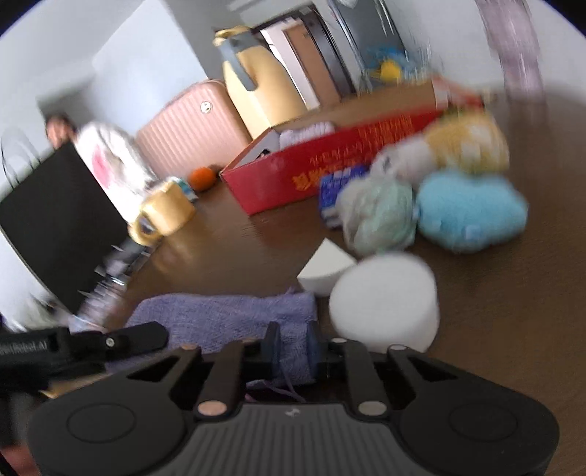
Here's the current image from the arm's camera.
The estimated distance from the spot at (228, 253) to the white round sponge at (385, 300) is 0.224 meters.
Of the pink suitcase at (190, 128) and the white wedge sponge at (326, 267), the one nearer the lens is the white wedge sponge.
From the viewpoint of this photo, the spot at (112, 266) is 0.427 meters away.
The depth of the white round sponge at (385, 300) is 0.133 meters.
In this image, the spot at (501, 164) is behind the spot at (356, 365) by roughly 0.073 meters.
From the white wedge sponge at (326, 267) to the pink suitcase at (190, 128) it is 0.582 meters.
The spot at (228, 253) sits 0.317 meters from the camera.
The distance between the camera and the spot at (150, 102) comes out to 2.459 meters.
